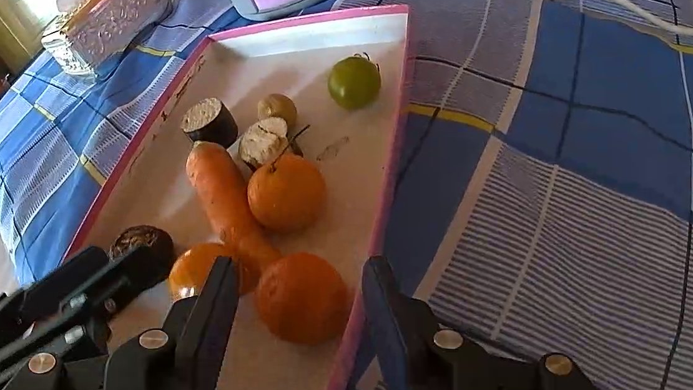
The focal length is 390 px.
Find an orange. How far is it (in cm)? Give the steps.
Position in the image: (302, 298)
Edges: (256, 287), (349, 310)
Size in the image = sqrt((349 - 256)^2 + (310 - 287)^2) = 96 px
True size: about 3.8 cm
Depth = focal length * true size / size in the image = 390 * 3.8 / 96 = 15.4 cm
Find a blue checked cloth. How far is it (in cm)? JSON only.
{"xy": [600, 196], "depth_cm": 15.3}
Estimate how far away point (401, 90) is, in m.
0.20
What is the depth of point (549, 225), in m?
0.16
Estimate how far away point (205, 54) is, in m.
0.33
